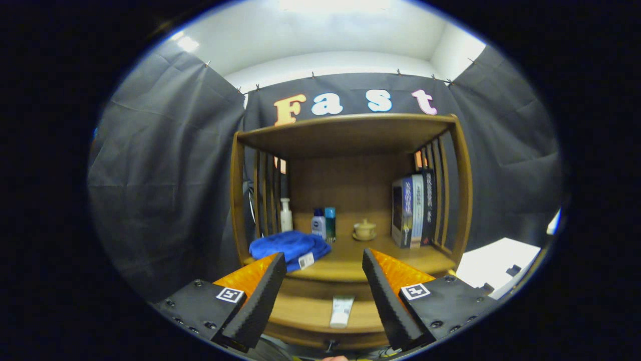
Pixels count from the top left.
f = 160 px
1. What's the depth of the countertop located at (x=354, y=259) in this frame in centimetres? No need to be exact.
42
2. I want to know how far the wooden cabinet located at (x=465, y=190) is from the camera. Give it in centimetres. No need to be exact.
26
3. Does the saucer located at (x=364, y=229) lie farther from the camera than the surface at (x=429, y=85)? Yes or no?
no
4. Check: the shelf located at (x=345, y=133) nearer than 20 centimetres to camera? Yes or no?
no
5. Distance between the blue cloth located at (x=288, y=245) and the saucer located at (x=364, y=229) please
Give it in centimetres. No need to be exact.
30
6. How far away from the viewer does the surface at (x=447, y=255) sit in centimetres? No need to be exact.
31
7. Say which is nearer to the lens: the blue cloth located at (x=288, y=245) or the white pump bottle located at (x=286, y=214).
blue cloth
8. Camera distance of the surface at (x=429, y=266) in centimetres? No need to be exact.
29
